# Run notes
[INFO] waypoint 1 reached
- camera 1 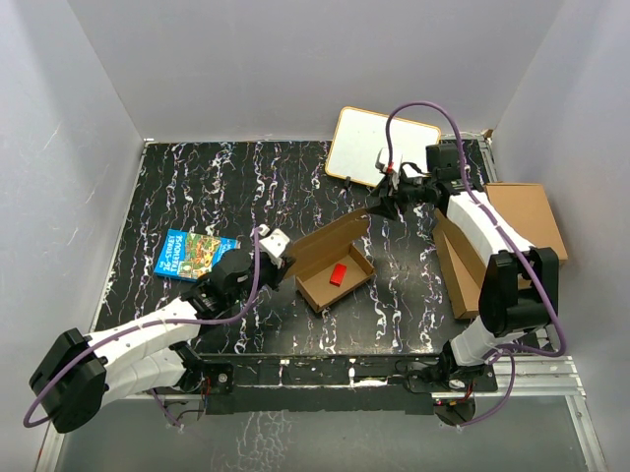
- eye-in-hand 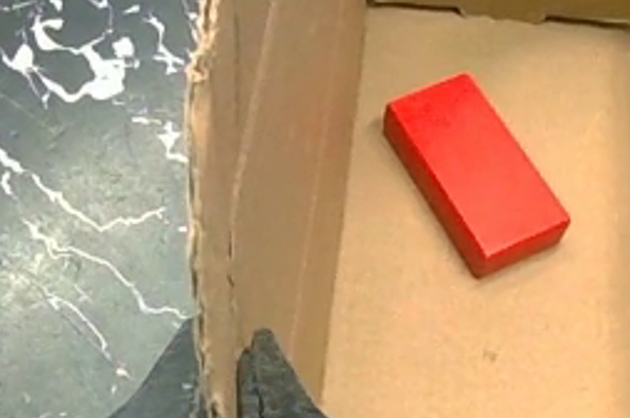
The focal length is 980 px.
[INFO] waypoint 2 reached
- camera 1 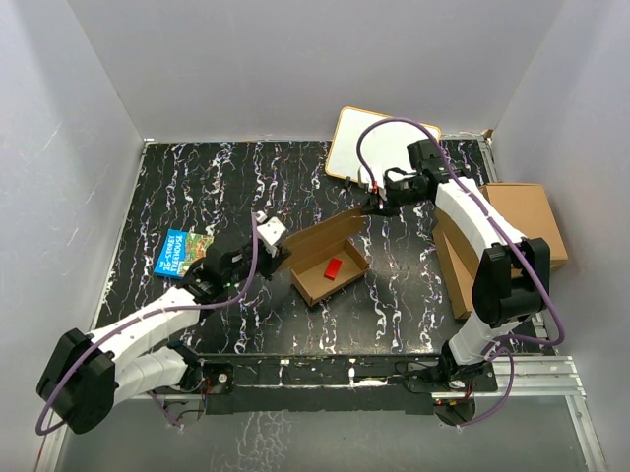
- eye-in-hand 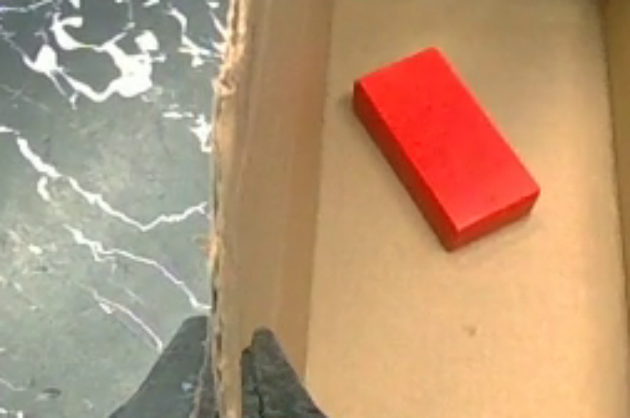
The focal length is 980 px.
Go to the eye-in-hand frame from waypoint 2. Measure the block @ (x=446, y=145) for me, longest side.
5.8 cm.
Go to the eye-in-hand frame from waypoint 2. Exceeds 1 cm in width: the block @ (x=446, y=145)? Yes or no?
Yes.
